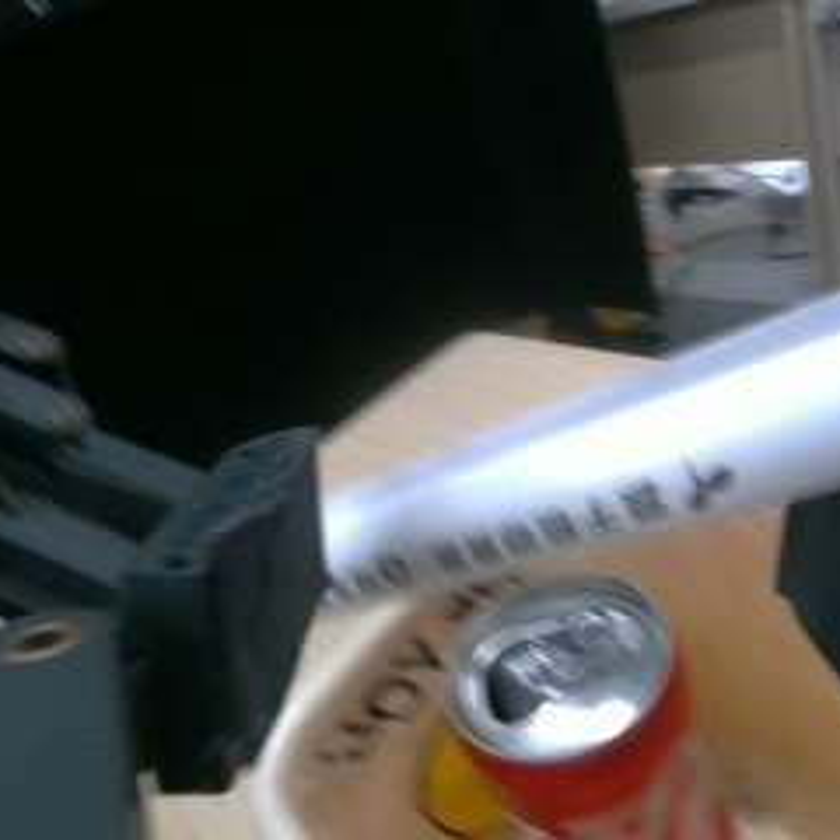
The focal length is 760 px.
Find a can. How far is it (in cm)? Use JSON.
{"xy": [572, 694], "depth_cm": 16.9}
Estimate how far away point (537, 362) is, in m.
0.609
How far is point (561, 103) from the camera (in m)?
1.645
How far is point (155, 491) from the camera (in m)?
0.139
